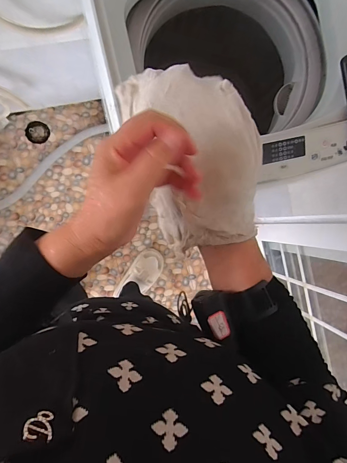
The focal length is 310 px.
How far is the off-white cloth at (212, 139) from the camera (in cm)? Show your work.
Edge pixels: (170, 66), (231, 244)
Actual span ≈ 21.5 cm
Span in the image = √((231 - 170)² + (244 - 66)²) = 188 px
Distance = focal length × actual span / span in the image = 310 × 21.5 / 188 = 35.5 cm
